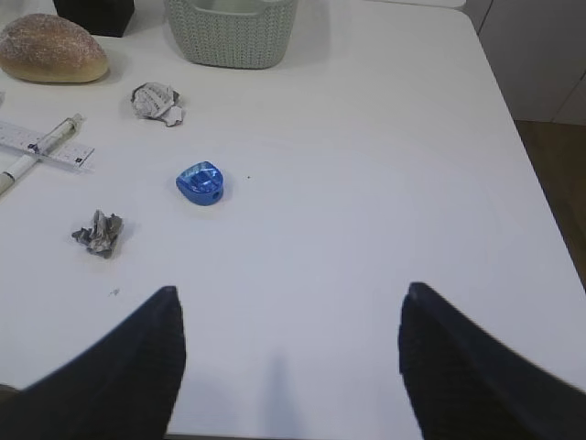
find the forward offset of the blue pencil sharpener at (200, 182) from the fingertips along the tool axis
0.279m.

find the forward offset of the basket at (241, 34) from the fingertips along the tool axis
0.426m.

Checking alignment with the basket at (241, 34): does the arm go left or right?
Left.

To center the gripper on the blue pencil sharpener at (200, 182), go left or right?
Left.

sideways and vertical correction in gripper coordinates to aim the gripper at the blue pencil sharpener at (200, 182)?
Left by 0.077m, then down by 0.078m.

